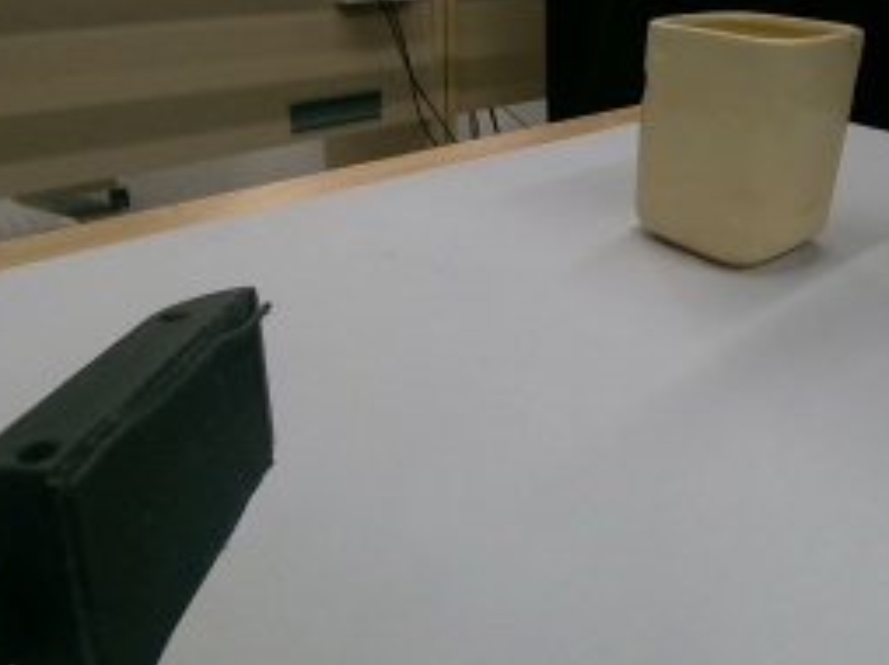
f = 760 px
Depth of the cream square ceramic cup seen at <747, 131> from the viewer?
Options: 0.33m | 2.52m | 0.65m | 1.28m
0.33m

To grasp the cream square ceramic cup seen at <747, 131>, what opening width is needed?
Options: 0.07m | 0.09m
0.09m

